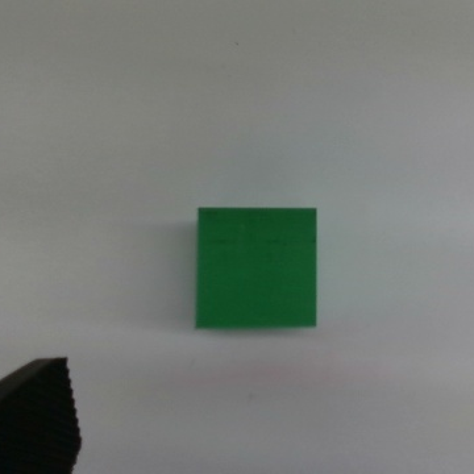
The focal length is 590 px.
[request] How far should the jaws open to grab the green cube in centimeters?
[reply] 4.8cm
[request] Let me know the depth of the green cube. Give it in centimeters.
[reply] 24.7cm
